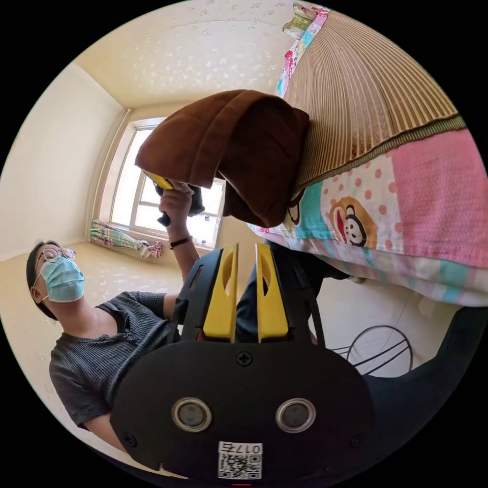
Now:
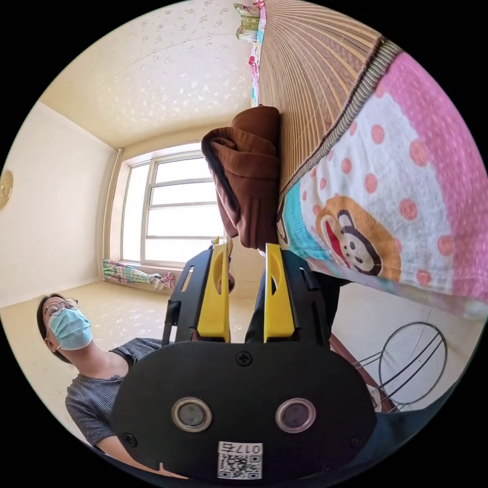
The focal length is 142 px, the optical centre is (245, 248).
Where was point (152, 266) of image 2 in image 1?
[141, 233]
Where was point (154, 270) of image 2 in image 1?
[142, 237]
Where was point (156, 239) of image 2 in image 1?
[149, 206]
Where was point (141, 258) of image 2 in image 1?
[130, 223]
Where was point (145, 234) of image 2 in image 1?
[139, 199]
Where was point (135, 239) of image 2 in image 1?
[128, 203]
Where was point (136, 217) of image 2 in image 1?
[133, 181]
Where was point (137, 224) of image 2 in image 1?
[132, 188]
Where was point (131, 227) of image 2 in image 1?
[126, 190]
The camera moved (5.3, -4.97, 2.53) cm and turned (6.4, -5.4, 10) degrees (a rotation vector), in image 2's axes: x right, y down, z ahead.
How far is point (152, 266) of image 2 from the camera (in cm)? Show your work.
In image 1: (141, 233)
Lens distortion: too large to triangulate
Depth by eye ≈ 227.2 cm
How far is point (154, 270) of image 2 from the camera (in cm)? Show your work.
In image 1: (142, 237)
Lens distortion: too large to triangulate
Depth by eye ≈ 223.1 cm
